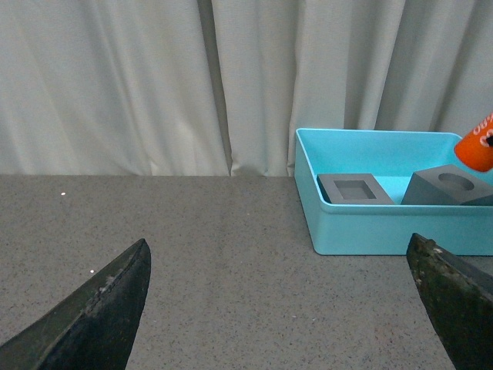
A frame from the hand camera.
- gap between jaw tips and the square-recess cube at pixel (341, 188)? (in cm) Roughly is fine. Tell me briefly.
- The gap is 40 centimetres.
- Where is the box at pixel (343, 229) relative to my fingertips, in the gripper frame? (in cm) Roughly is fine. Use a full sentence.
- Move the gripper 12 centimetres right, 19 centimetres down and 26 centimetres forward.
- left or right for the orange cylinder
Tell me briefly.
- Should be right.
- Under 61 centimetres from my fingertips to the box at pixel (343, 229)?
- Yes
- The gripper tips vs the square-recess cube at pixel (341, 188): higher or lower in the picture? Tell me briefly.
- The gripper tips are lower in the picture.
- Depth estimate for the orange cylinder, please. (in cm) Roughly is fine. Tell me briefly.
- Maybe 36 centimetres.
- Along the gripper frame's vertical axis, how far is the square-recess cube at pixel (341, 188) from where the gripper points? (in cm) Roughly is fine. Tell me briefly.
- Go 17 centimetres down.
